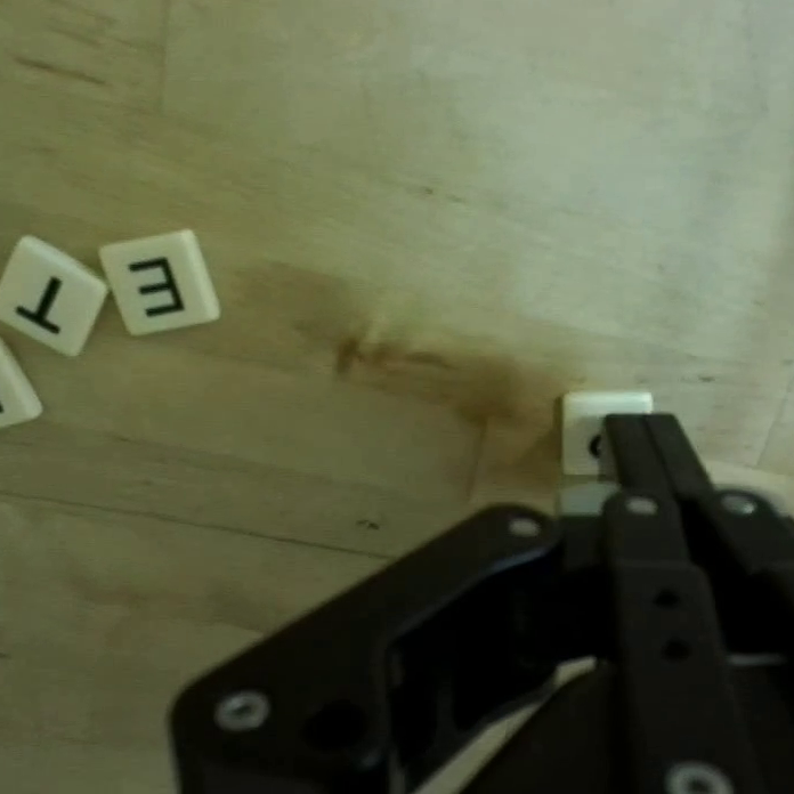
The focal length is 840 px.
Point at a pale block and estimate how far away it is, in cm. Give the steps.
Position in the image: (155, 270)
Edges: (112, 292), (209, 273)
Size in the image = √((209 − 112)² + (292 − 273)²) = 99 px
Physical size ≈ 2.0 cm
Distance from the camera = focal length × physical size ÷ size in the image = 840 × 2.0 ÷ 99 = 17.0 cm
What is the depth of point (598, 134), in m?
0.157
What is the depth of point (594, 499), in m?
0.146
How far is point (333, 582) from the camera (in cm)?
19.8
